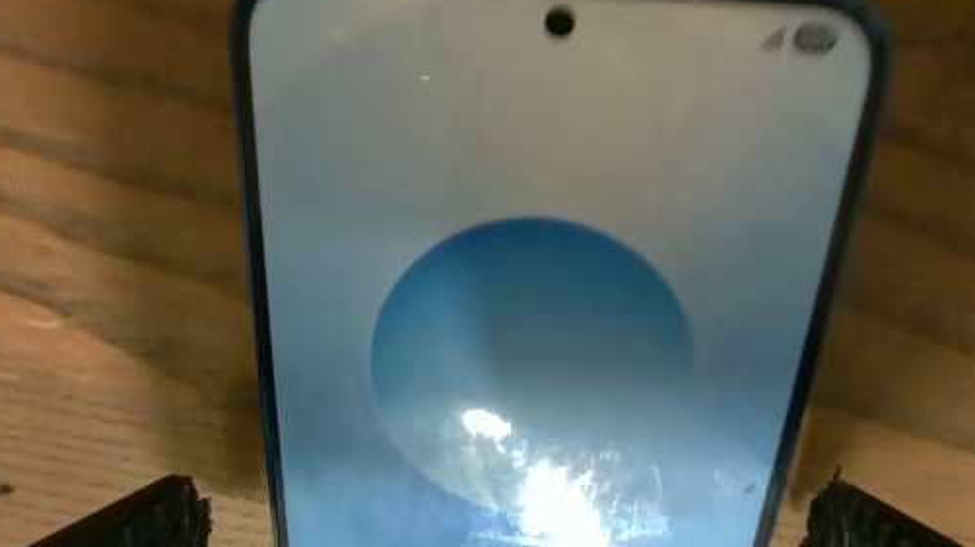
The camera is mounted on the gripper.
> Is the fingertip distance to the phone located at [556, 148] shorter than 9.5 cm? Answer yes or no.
Yes
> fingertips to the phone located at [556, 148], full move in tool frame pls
Right: 0.6 cm, up: 5.4 cm, forward: 0.6 cm
